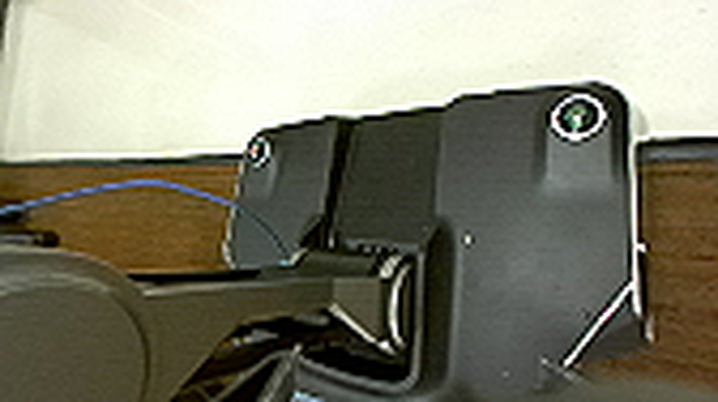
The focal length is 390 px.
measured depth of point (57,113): 1.914 metres
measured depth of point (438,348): 0.482 metres
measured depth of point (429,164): 0.601 metres
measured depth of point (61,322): 0.182 metres
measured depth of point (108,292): 0.199 metres
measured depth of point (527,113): 0.500 metres
